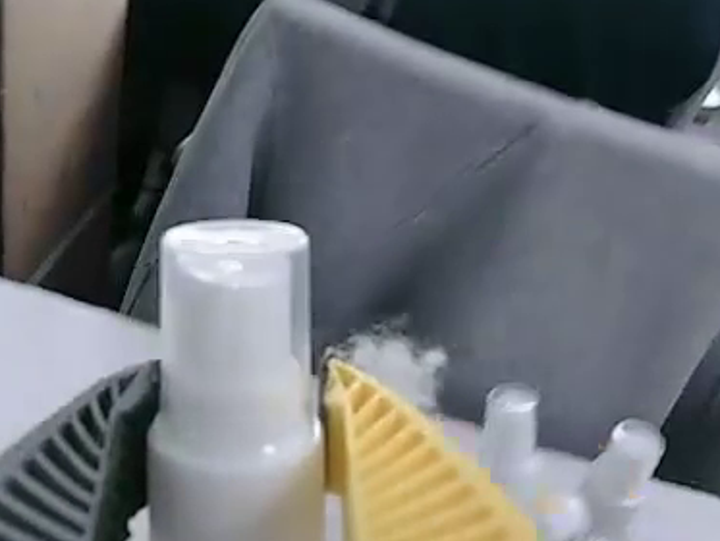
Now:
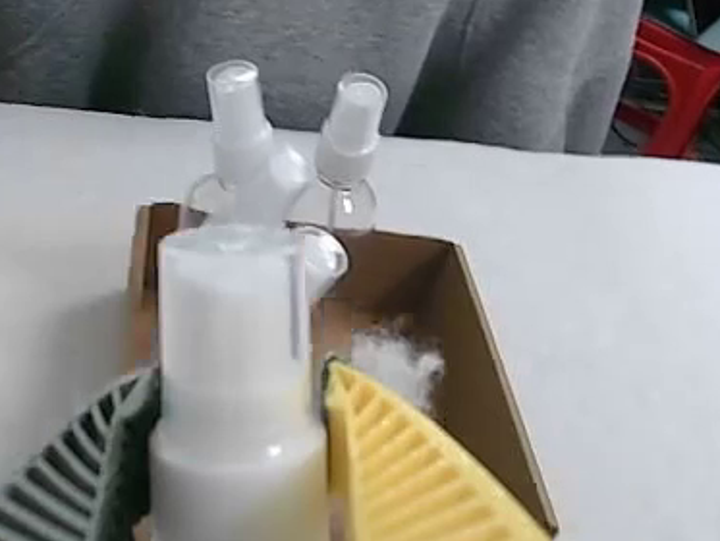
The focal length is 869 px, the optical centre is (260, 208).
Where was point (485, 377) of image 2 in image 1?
out of view
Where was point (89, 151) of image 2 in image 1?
hidden
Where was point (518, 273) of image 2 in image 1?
out of view
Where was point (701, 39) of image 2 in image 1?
out of view
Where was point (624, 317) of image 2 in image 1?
out of view
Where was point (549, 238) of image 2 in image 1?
out of view
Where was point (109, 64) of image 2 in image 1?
hidden
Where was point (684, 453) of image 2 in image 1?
out of view
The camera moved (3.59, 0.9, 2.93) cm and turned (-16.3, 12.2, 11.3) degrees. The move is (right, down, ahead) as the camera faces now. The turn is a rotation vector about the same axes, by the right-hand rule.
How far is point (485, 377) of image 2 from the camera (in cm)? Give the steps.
In image 1: out of view, so can't triangulate
Depth: about 35.4 cm
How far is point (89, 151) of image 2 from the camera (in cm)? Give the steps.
In image 1: hidden, so can't triangulate
Depth: about 48.4 cm
